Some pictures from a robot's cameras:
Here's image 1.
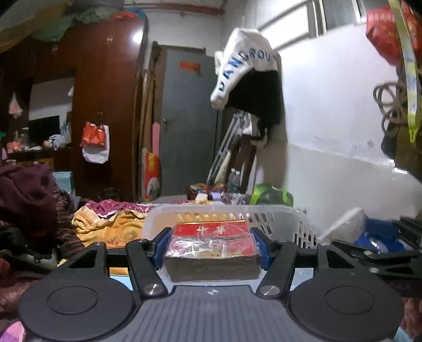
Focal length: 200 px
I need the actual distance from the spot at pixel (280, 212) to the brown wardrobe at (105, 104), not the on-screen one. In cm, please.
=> 222cm
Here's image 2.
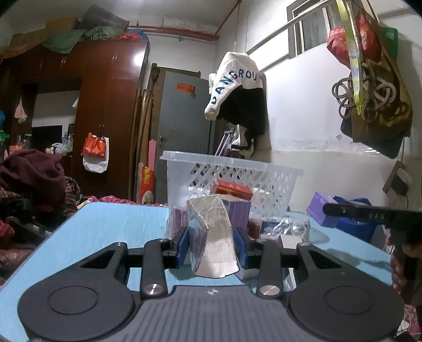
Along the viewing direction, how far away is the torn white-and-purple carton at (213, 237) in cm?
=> 14cm
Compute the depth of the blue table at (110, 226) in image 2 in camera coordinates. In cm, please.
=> 29cm
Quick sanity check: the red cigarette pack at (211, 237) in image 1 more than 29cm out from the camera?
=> no
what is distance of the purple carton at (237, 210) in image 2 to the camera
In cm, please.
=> 24cm
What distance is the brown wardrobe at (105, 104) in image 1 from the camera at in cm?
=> 185cm
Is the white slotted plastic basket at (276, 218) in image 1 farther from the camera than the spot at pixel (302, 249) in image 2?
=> yes
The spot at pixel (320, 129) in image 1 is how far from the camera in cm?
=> 88cm
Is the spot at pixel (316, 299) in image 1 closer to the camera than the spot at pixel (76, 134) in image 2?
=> yes
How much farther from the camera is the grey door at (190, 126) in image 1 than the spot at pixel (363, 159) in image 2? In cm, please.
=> 186cm
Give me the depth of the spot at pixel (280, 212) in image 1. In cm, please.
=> 36cm
